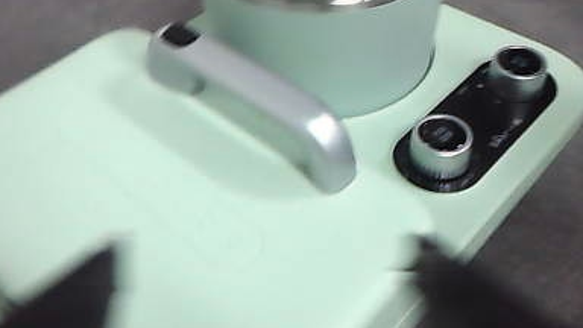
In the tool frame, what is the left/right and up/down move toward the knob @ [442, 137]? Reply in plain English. It's 9.7 centimeters right and 8.7 centimeters down.
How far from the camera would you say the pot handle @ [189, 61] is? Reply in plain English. I'd say 37.4 centimeters.
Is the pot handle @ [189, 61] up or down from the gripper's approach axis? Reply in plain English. You'd move down.
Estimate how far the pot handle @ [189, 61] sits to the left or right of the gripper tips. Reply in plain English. 4.3 centimeters left, approximately.
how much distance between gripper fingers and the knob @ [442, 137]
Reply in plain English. About 27.7 centimeters straight-line.
